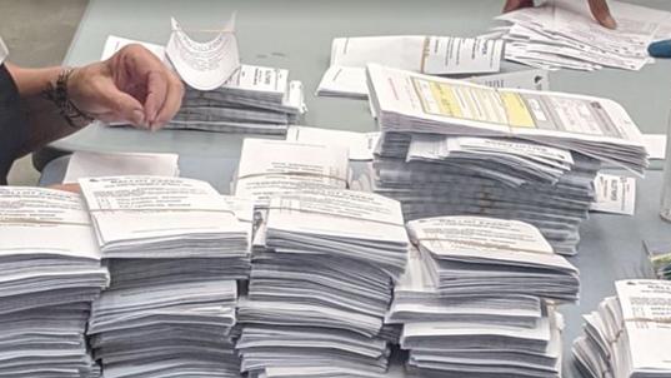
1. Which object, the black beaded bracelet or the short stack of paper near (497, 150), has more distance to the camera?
the black beaded bracelet
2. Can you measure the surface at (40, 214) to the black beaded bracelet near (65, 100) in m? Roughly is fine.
0.6 meters
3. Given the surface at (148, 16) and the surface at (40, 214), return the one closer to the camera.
the surface at (40, 214)
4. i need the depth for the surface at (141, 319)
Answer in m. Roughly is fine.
1.6 meters
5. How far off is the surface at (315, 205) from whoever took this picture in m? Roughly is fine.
1.7 meters
